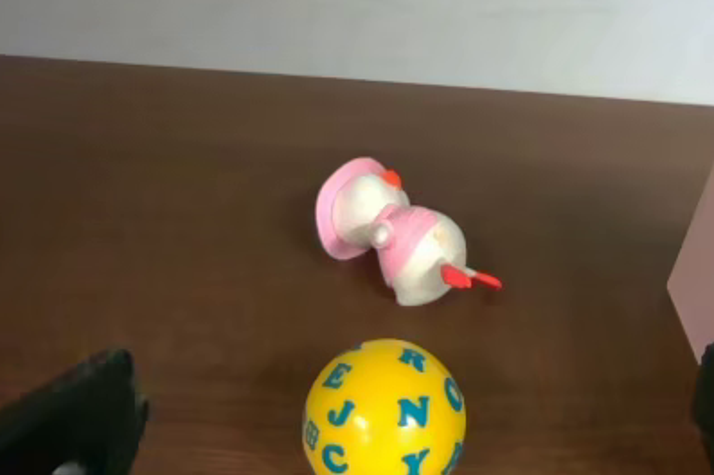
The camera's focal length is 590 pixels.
The sideways direction that takes the gripper toward the yellow ball is left.
The vertical direction in the picture that takes the yellow ball to the pink toy is up.
The gripper backs away from the pink toy by moving to the right.
